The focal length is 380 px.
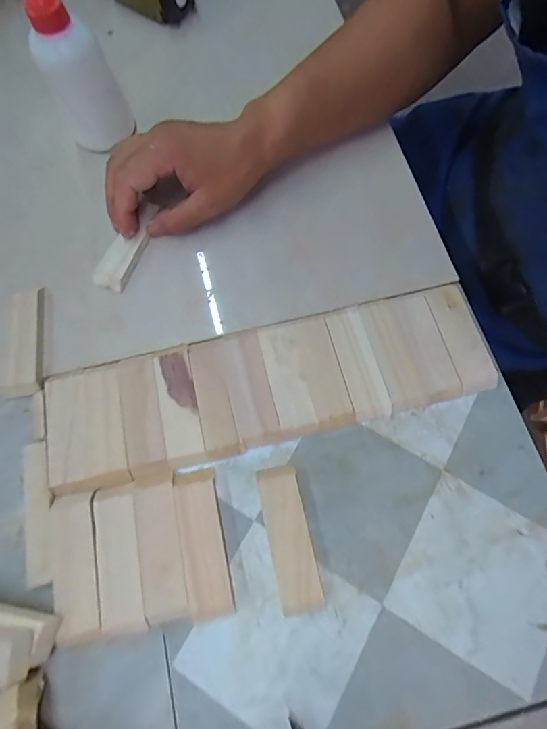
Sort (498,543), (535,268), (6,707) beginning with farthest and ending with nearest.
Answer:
1. (535,268)
2. (498,543)
3. (6,707)

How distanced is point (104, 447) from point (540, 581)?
0.333 m

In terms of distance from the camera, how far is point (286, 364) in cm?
31.0

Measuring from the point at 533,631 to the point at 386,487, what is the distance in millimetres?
130

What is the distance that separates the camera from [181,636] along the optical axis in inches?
10.24

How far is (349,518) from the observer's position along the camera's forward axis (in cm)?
28.1

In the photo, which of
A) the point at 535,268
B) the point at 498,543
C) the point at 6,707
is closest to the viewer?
the point at 6,707

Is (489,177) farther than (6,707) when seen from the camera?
Yes

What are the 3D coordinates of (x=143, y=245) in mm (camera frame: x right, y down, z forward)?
(-119, -109, 347)

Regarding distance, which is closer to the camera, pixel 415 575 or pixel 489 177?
pixel 415 575

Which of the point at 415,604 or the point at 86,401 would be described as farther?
the point at 86,401

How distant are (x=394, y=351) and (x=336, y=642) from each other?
0.217m

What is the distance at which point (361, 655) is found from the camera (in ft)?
0.838

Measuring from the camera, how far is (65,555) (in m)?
0.270

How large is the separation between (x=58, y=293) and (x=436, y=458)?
0.358 meters

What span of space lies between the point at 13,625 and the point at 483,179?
525mm

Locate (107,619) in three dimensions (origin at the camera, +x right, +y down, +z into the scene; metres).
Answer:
(-0.112, 0.172, 0.255)

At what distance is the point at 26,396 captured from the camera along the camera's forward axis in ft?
1.016

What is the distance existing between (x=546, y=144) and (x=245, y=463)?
0.326m

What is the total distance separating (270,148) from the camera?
33.4 centimetres

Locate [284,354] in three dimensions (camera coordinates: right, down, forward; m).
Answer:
(0.009, -0.008, 0.313)

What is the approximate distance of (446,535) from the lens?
27.7 cm

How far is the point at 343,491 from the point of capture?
11.35 inches
